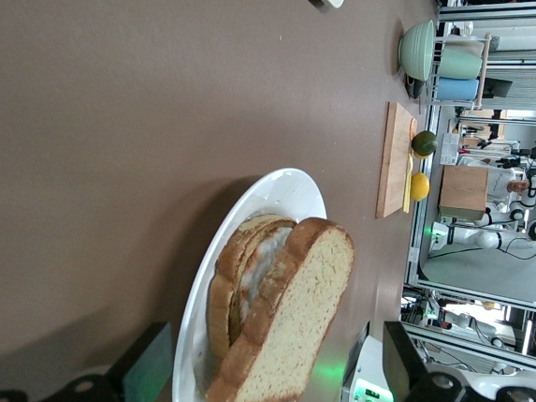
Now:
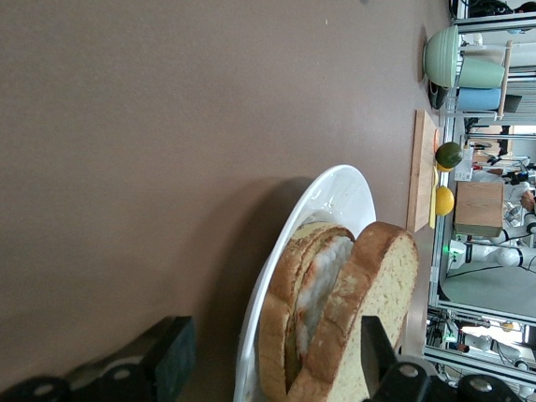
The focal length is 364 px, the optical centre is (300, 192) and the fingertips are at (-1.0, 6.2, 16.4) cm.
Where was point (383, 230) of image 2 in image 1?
[313, 225]
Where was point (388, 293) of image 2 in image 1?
[319, 276]
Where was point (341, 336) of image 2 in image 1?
[270, 310]
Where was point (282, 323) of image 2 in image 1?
[227, 299]
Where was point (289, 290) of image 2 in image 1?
[233, 273]
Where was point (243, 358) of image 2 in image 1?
[183, 328]
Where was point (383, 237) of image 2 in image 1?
[312, 231]
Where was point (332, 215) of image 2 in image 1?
[280, 208]
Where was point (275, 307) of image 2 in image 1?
[222, 286]
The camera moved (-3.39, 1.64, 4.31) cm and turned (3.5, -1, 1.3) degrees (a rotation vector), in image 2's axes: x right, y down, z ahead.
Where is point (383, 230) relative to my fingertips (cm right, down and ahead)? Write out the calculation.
Match in image 1: (313, 225)
Lens distortion: small
With the camera's turn undone = (313, 225) rotated by (-3.5, 1, -1.3) degrees = (320, 247)
Shift in x = 320 - 383 = -63 px
Pixels from centre = 320 - 300 = 20 px
Depth = (focal length * move right - pixels from centre * move ahead) / shift = (364 * (-3.39) - 20 * 4.31) / (-63) = (-1233.96 - 86.2) / (-63) = -1320.16 / (-63) = 21.0 cm
Right of the camera = (x - centre x) * depth / focal length = (383 - 300) * 21.0 / 364 = 4.8 cm
Down from the camera = (y - centre y) * depth / focal length = (230 - 192) * 21.0 / 364 = 2.2 cm
From the fingertips = (right, down, depth) - fingertips = (4.8, 2.2, 21.0) - (-1.0, 6.2, 16.4) = (5.8, -4.0, 4.6) cm
If I closed now, would that point be between the fingertips? no
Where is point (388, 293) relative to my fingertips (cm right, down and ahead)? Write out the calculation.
Match in image 1: (319, 276)
Lens distortion: small
With the camera's turn undone = (319, 276) rotated by (-3.5, 1, -1.3) degrees = (328, 299)
Shift in x = 328 - 388 = -60 px
Pixels from centre = 328 - 300 = 28 px
Depth = (focal length * move right - pixels from centre * move ahead) / shift = (364 * (-3.39) - 28 * 4.31) / (-60) = (-1233.96 - 120.68) / (-60) = -1354.64 / (-60) = 22.6 cm
Right of the camera = (x - centre x) * depth / focal length = (388 - 300) * 22.6 / 364 = 5.5 cm
Down from the camera = (y - centre y) * depth / focal length = (293 - 192) * 22.6 / 364 = 6.3 cm
From the fingertips = (right, down, depth) - fingertips = (5.5, 6.3, 22.6) - (-1.0, 6.2, 16.4) = (6.5, 0.1, 6.2) cm
If I closed now, would that point be between the fingertips? no
